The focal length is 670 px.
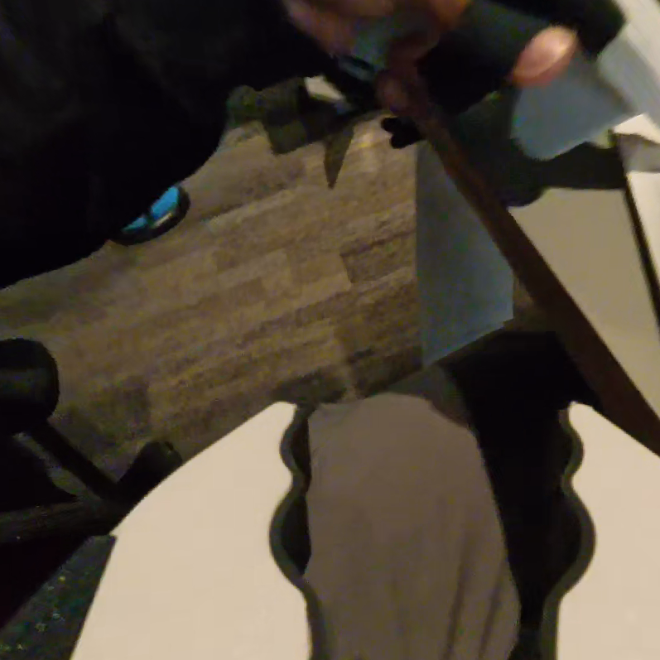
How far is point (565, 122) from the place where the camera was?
0.777 feet

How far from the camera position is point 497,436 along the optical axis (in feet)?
1.154

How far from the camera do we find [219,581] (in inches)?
3.23

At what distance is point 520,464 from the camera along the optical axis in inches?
13.23

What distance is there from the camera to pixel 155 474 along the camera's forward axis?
0.497 metres

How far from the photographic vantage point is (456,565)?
0.306m

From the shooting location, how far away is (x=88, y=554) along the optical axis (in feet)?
0.294

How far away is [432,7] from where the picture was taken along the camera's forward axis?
0.227 meters
